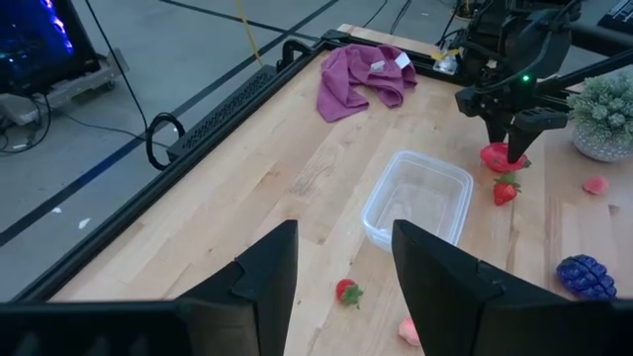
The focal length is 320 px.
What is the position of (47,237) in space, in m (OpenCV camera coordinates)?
(-1.208, 0.254, 1.411)

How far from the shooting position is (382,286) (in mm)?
402

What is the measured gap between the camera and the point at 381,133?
60.5 cm

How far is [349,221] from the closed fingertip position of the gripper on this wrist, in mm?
361

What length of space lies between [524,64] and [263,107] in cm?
44.2

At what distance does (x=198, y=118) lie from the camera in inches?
77.09

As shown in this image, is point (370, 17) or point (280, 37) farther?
point (370, 17)

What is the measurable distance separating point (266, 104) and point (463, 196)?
0.409m

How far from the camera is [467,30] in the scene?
65.1 cm

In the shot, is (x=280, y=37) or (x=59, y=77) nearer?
(x=59, y=77)

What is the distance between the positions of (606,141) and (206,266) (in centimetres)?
65.5

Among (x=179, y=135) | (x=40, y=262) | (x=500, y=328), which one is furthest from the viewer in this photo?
(x=179, y=135)

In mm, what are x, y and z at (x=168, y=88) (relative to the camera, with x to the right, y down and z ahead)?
(-1018, -625, 2154)

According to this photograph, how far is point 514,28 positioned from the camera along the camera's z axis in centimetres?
41.2

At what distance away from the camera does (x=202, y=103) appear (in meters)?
2.059

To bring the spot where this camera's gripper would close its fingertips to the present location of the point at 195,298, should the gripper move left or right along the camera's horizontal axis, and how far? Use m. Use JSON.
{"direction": "left", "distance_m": 0.032}

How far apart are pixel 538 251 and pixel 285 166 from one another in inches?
15.50

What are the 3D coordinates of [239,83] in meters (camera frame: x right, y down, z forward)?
(-0.551, -0.677, 2.223)

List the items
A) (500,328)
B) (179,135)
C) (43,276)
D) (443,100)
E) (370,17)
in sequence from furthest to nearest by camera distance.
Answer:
(370,17) > (179,135) > (443,100) > (43,276) > (500,328)

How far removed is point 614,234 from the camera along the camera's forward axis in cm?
46.6

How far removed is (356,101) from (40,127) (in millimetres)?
2087

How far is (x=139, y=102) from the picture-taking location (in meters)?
2.045

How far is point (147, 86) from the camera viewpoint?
2.163 m

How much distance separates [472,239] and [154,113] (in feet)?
6.667

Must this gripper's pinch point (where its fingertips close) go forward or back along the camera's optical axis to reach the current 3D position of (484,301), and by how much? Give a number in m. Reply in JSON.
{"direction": "back", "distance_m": 0.052}

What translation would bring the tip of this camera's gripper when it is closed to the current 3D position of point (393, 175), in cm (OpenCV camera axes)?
(10.2, -2.7, 37.8)

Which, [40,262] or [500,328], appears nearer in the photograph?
[500,328]
